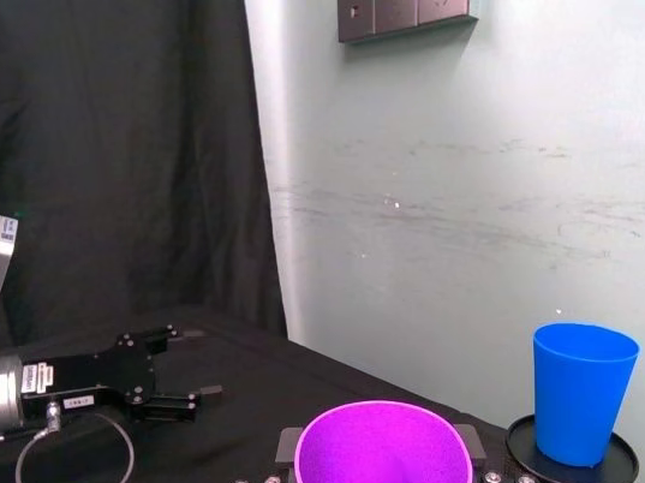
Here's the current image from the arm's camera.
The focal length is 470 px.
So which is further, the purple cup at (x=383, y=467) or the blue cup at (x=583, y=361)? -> It's the blue cup.
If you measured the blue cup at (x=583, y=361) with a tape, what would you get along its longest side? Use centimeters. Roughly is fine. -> 9 cm end to end.
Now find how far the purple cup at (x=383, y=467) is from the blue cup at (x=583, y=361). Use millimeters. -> The distance is about 173 mm.
